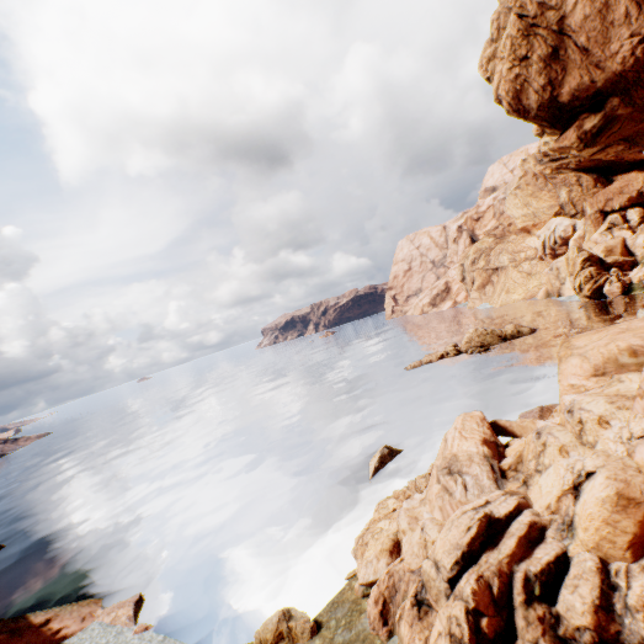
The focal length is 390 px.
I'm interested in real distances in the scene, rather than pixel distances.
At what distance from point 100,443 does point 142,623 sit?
6921 cm

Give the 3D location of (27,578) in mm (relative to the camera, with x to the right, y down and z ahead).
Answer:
(-20690, 18168, 27450)

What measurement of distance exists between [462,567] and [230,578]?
14.9 m

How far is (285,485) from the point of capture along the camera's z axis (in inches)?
1119

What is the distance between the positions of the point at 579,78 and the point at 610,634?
1461 inches

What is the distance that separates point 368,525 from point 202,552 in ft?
39.1

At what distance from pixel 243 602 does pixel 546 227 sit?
83380 millimetres

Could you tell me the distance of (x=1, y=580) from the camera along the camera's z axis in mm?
28524

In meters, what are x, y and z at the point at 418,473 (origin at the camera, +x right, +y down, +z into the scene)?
(5.97, 9.43, 23.59)

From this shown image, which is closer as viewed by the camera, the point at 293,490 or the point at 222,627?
the point at 222,627

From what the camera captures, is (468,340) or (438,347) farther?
(438,347)

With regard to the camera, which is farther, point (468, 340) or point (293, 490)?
point (468, 340)

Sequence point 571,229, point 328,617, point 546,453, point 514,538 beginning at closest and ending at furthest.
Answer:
point 514,538
point 546,453
point 328,617
point 571,229

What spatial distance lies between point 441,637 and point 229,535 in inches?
731

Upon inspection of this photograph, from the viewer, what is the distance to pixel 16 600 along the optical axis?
24670mm

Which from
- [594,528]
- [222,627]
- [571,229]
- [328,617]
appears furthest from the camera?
[571,229]

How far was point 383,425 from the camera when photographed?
34.2 m

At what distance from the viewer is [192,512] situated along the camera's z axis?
29.2 m

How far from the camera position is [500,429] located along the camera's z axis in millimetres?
14231

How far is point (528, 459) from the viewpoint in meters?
11.0

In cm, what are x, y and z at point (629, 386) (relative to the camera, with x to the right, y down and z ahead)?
(827, 175, 1019)

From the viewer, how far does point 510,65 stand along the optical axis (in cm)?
3491

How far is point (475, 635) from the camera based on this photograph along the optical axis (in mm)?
8033
